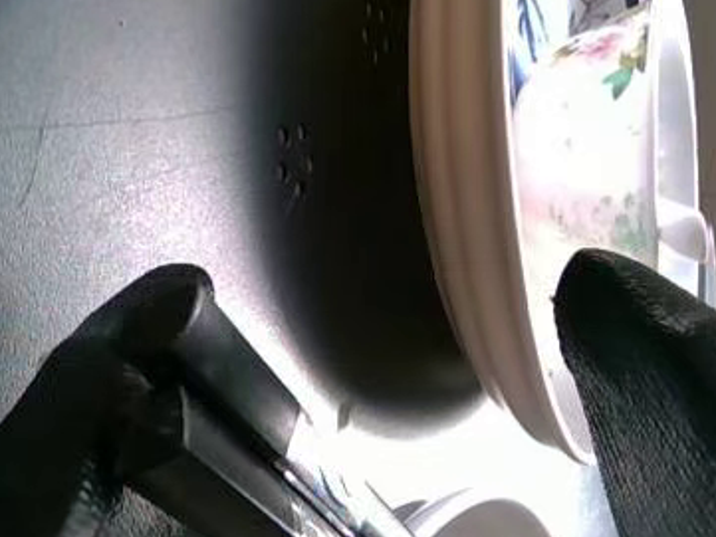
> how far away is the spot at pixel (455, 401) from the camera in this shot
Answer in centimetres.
24.7 cm.
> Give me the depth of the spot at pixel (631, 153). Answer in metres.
It's 0.215 m away.
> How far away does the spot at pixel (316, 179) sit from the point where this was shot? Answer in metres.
Somewhere near 0.173 m.
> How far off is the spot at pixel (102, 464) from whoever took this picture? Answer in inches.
Roughly 2.7 in from the viewpoint.
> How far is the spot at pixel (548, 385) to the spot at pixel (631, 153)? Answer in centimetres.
Roughly 6.8 cm in a straight line.
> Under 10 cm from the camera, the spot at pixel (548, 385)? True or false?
false
